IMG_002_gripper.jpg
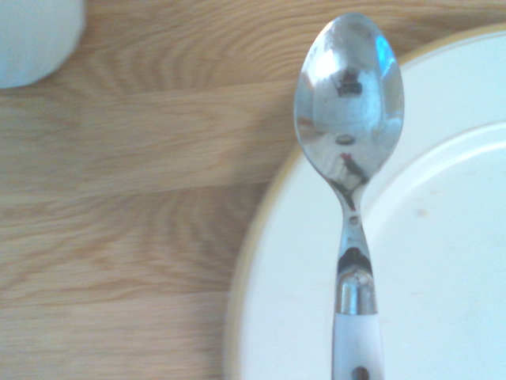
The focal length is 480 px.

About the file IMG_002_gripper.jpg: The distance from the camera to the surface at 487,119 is 8.8in.
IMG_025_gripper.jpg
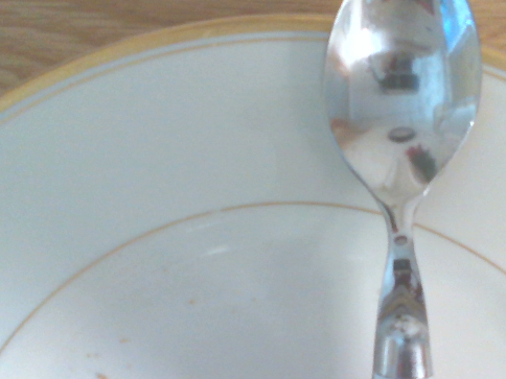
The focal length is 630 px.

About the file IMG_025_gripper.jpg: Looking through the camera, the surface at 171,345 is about 6.5in away.
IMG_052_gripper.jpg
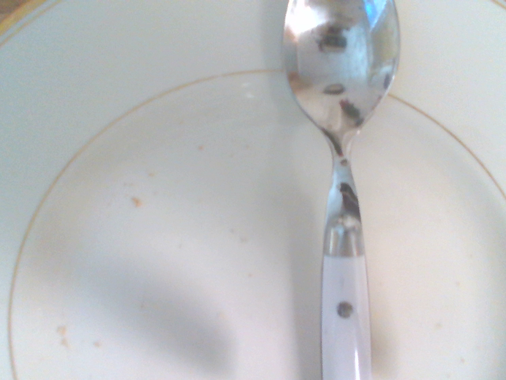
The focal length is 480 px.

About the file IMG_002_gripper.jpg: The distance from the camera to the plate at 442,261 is 9.0in.
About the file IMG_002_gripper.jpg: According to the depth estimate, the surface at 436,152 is 8.9in from the camera.
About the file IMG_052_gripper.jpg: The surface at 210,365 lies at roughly 6.3in from the camera.
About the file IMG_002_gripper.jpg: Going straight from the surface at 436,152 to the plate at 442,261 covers 2.0in.
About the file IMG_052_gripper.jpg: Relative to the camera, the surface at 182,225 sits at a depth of 6.4in.
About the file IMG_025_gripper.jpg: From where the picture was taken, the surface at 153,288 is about 6.5in away.
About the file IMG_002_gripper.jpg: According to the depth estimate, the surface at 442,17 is 9.9in from the camera.
